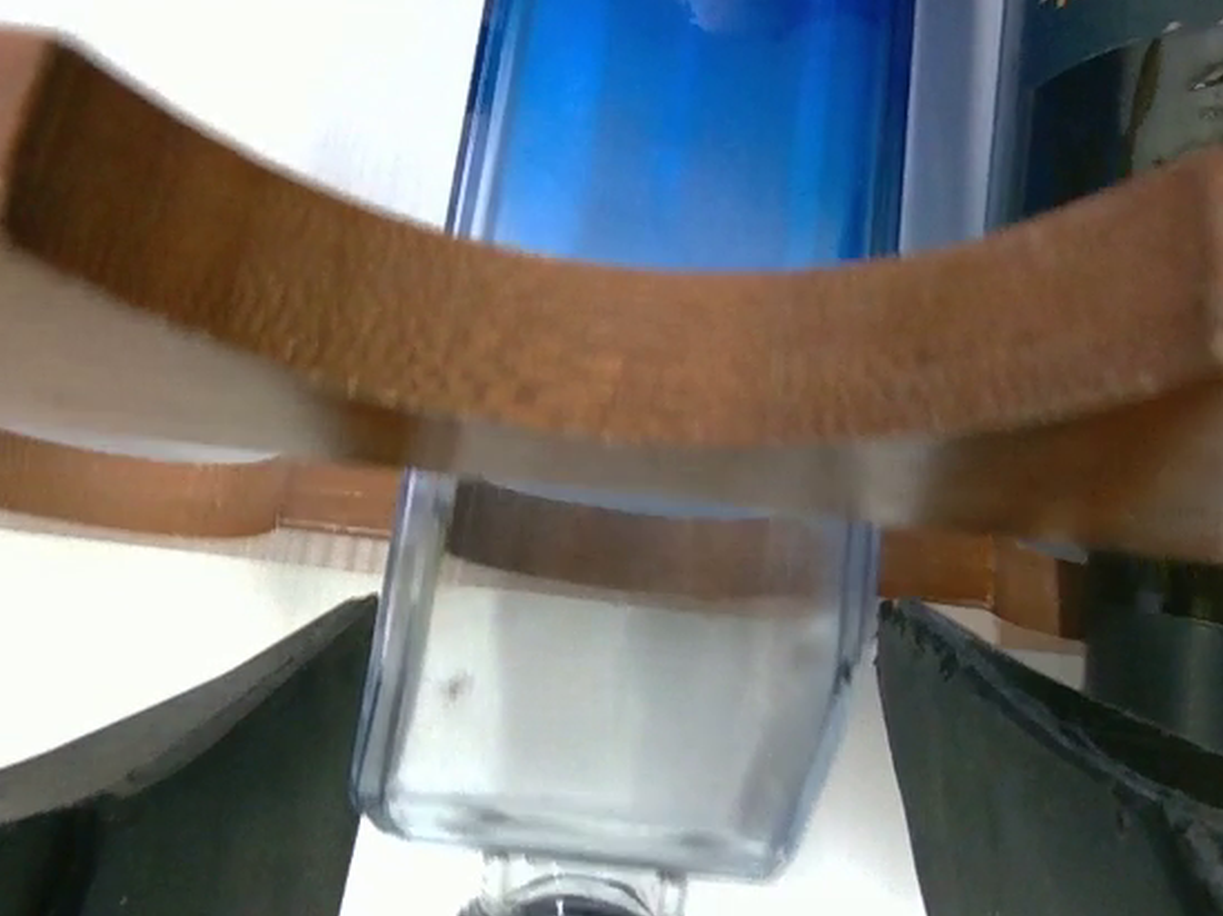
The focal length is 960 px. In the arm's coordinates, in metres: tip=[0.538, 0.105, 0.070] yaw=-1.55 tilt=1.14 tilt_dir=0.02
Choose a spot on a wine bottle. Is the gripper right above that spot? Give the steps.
Wine bottle: pixel (1172, 63)
Where the gripper would land: (629, 618)
Error right in the picture ≈ 0.082 m
Error up in the picture ≈ 0.082 m
Picture right, in the arm's axes = (cos(yaw), sin(yaw)) = (cos(-1.55), sin(-1.55)) = (0.021, -1.000)
Picture up, in the arm's axes = (-sin(yaw), cos(yaw)) = (1.000, 0.021)
Move = error right × picture right + error up × picture up = 0.082 × (0.021, -1.000) + 0.082 × (1.000, 0.021) = (0.084, -0.080) m
New position = tip + move = (0.538, 0.105) + (0.084, -0.080) = (0.622, 0.025) m
Distance to move = √(0.084² + (-0.080)²) = 0.116 m
Lined up (within 0.02 m)? 0.116 ≥ 0.02, so no
